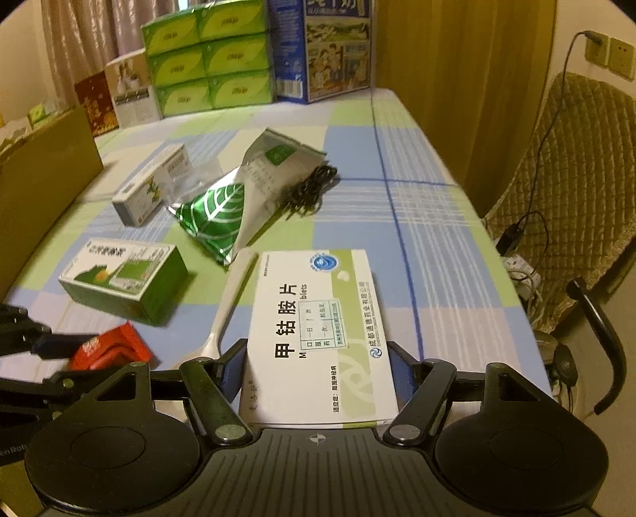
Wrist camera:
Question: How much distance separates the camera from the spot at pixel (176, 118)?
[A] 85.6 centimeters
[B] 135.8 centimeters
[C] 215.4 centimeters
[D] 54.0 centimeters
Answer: [D] 54.0 centimeters

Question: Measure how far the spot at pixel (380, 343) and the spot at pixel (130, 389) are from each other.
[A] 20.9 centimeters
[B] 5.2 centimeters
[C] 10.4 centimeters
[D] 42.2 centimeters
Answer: [C] 10.4 centimeters

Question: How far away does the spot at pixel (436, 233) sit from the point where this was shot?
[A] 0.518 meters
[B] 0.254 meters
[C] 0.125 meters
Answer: [B] 0.254 meters

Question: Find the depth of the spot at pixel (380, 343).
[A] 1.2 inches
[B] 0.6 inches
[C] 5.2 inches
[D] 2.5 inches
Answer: [C] 5.2 inches

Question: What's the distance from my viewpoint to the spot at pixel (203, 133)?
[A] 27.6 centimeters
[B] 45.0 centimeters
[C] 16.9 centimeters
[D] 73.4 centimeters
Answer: [B] 45.0 centimeters

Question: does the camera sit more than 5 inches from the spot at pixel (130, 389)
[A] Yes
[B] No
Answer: [B] No

